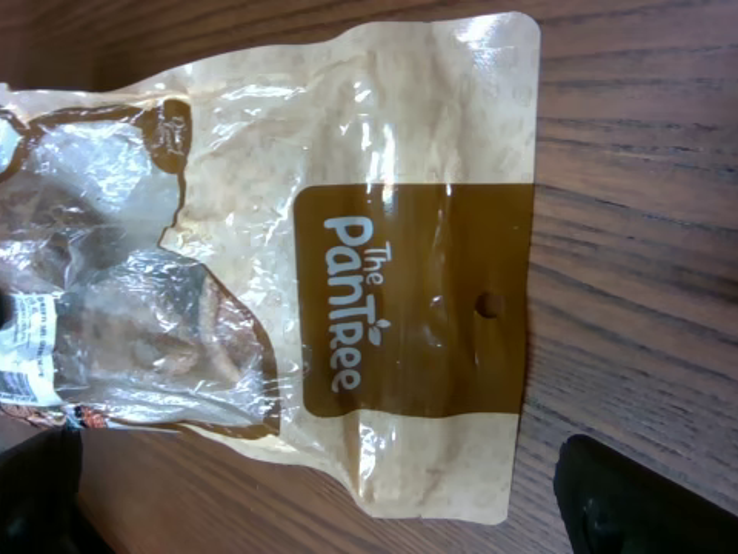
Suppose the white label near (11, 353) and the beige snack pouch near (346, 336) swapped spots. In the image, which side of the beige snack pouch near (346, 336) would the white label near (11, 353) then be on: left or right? Right.
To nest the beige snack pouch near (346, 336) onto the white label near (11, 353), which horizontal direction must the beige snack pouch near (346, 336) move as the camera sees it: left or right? Left.
